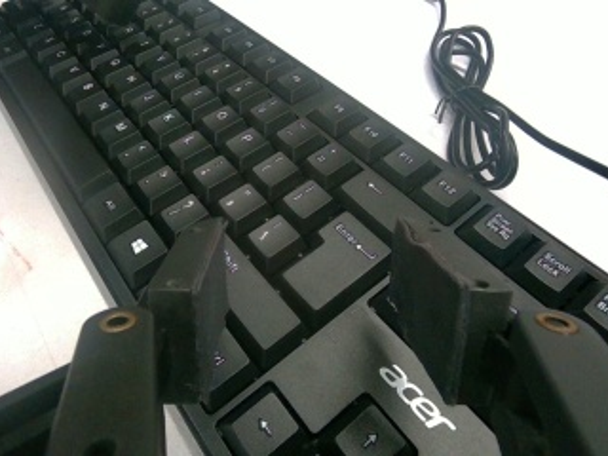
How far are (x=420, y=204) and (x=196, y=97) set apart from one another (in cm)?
10.7

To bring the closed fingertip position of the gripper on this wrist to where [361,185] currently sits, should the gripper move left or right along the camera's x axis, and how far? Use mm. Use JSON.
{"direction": "right", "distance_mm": 21}

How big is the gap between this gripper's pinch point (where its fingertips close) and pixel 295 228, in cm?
3.4

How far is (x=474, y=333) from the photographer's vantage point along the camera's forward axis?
7.3 cm

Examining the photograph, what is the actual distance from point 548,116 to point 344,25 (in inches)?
5.03

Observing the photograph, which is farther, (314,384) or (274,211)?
(274,211)

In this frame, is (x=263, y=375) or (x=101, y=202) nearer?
(x=263, y=375)

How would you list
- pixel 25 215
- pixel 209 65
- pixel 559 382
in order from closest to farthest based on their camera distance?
pixel 559 382 < pixel 25 215 < pixel 209 65

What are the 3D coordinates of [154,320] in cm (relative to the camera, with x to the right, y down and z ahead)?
(-2.6, 1.6, 7.0)

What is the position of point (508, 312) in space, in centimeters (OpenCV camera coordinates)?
(3.5, 1.4, 7.3)

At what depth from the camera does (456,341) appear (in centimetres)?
7.5

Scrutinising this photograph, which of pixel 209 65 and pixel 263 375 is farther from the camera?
pixel 209 65

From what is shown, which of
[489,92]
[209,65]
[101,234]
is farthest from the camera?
[489,92]

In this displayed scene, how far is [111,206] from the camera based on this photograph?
0.488 feet

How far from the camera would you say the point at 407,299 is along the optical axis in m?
0.094

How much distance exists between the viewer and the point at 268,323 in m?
0.123

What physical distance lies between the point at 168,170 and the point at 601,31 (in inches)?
10.47

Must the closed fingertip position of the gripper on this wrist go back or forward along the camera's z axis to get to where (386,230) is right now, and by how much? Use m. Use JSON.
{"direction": "forward", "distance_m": 0.028}

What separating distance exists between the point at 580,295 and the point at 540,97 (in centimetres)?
13.0

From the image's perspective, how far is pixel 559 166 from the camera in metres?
0.190

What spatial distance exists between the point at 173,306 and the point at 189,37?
0.185m

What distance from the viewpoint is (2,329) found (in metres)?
0.140

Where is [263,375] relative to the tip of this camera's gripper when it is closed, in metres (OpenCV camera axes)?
(-0.012, 0.036, 0.005)

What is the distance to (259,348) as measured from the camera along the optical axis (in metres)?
0.120

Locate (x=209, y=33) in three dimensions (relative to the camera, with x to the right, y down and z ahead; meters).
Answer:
(-0.050, -0.103, 0.215)

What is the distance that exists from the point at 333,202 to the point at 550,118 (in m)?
0.133

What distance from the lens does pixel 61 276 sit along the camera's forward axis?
15.2 cm
